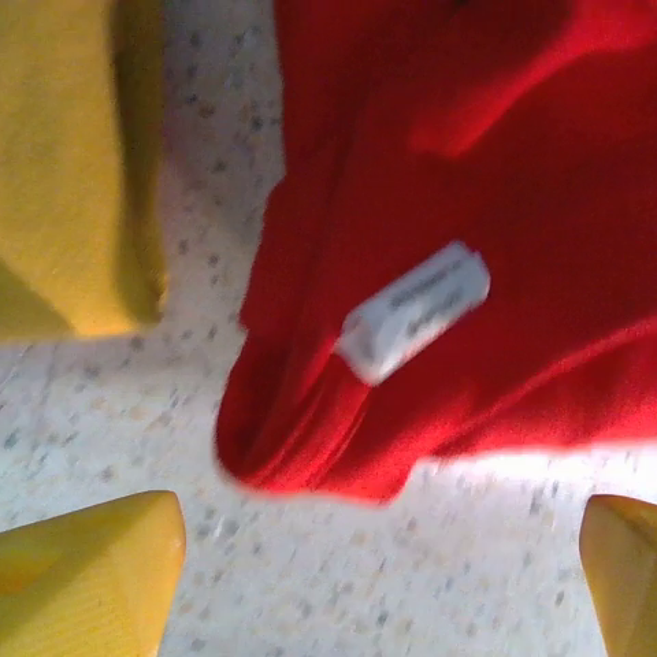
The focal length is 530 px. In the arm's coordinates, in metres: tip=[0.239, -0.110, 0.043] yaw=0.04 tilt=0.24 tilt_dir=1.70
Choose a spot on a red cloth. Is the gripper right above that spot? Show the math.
Red cloth: pixel (611, 147)
Spot straight below the gripper: (380, 506)
Offset right in the image ≈ 0.040 m
Offset up in the image ≈ 0.063 m
Image right, in the arm's axes = (cos(yaw), sin(yaw)) = (cos(0.04), sin(0.04)) = (0.999, 0.040)
Image up, in the arm's axes = (-sin(yaw), cos(yaw)) = (-0.040, 0.999)
Move = offset right * image right + offset up * image up = 0.040 * (0.999, 0.040) + 0.063 * (-0.040, 0.999) = (0.037, 0.065) m
Goal = tip + move = (0.239, -0.110) + (0.037, 0.065) = (0.276, -0.045) m
Length of the move = sqrt(0.037^2 + 0.065^2) = 0.075 m
Lined up (within 0.02 m)? 0.075 >= 0.02, so no
